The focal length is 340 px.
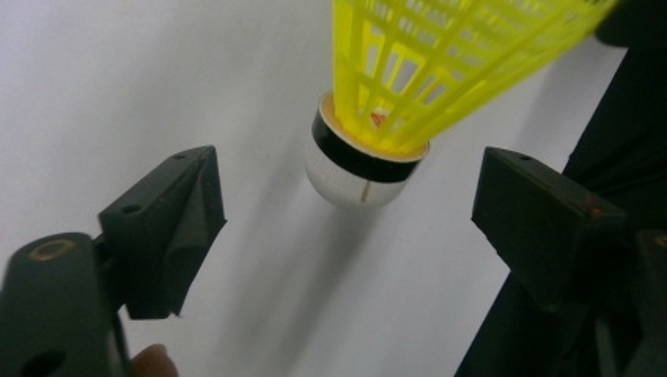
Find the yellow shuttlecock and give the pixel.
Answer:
[378, 110]

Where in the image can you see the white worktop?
(118,80)

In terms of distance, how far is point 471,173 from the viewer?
192 millimetres
